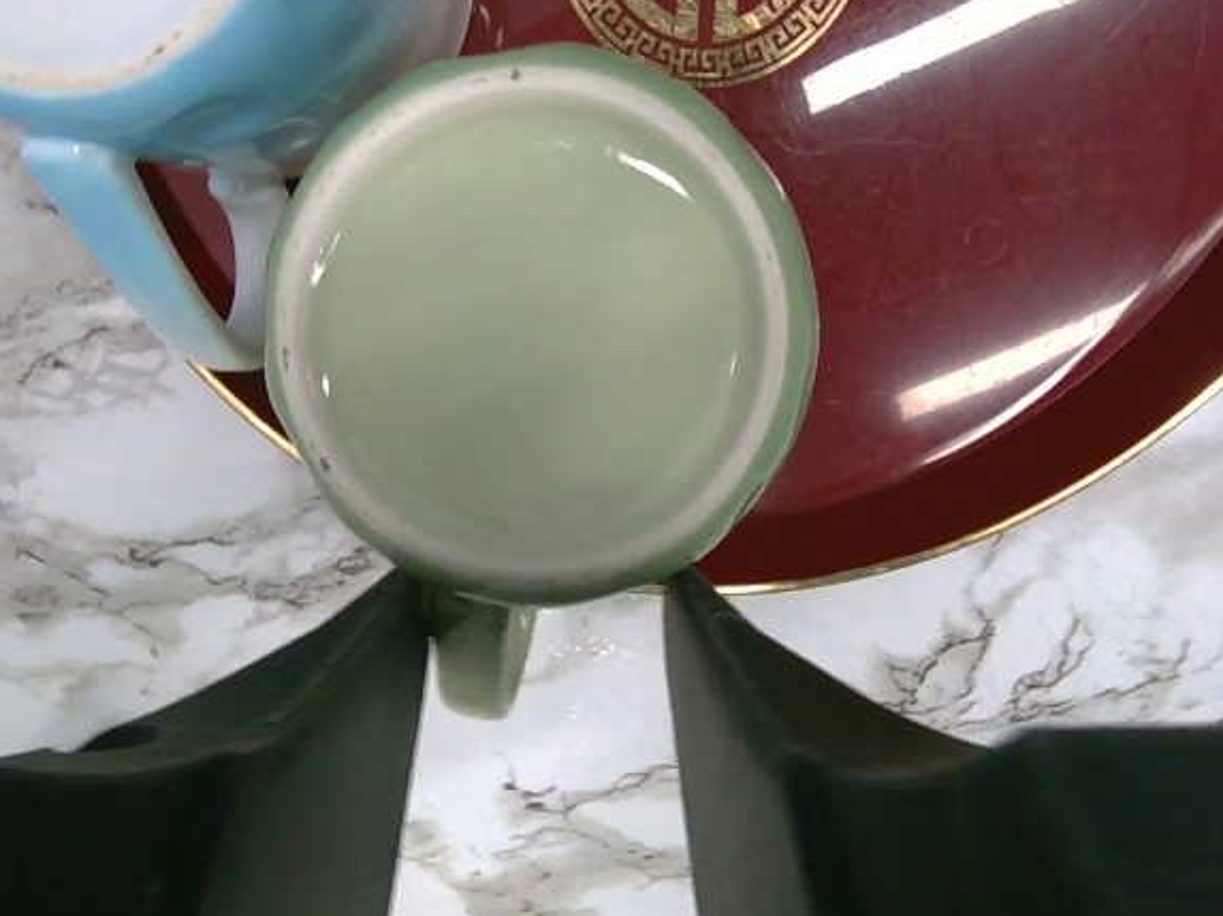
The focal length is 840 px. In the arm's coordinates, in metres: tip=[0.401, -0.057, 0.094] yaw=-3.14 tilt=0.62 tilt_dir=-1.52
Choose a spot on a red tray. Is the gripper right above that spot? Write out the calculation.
Red tray: at (1010, 144)
Going straight down, the gripper lands at: (569, 475)
Gap right in the image ≈ 0.103 m
Gap up in the image ≈ 0.081 m
Image right, in the arm's axes = (cos(yaw), sin(yaw)) = (cos(-3.14), sin(-3.14)) = (-1.000, -0.002)
Image up, in the arm's axes = (-sin(yaw), cos(yaw)) = (0.002, -1.000)
Move = gap right × image right + gap up × image up = 0.103 × (-1.000, -0.002) + 0.081 × (0.002, -1.000) = (-0.103, -0.081) m
New position = tip + move = (0.401, -0.057) + (-0.103, -0.081) = (0.298, -0.138) m
Distance to move = √((-0.103)² + (-0.081)²) = 0.131 m
Lined up (within 0.02 m)? 0.131 ≥ 0.02, so no
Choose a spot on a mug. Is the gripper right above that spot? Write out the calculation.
Mug: at (545, 304)
Going straight down, the gripper lands at: (569, 475)
Gap right in the image ≈ 0.003 m
Gap up in the image ≈ 0.050 m
Image right, in the arm's axes = (cos(yaw), sin(yaw)) = (cos(-3.14), sin(-3.14)) = (-1.000, -0.002)
Image up, in the arm's axes = (-sin(yaw), cos(yaw)) = (0.002, -1.000)
Move = gap right × image right + gap up × image up = 0.003 × (-1.000, -0.002) + 0.050 × (0.002, -1.000) = (-0.003, -0.050) m
New position = tip + move = (0.401, -0.057) + (-0.003, -0.050) = (0.398, -0.107) m
Distance to move = √((-0.003)² + (-0.050)²) = 0.050 m
Lined up (within 0.02 m)? 0.050 ≥ 0.02, so no
